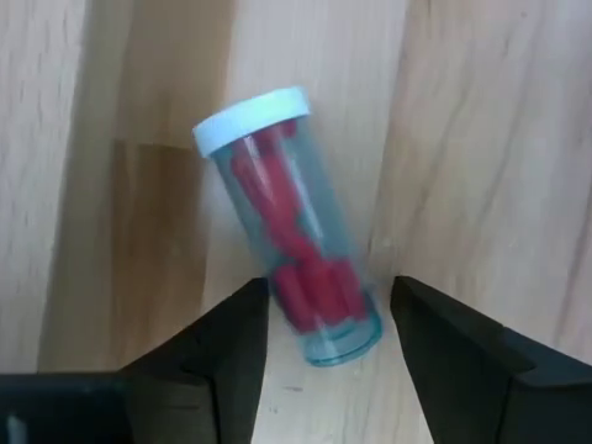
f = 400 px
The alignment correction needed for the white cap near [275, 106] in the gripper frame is 1.5cm left and 5.0cm up.
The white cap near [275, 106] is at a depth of 9.2cm.
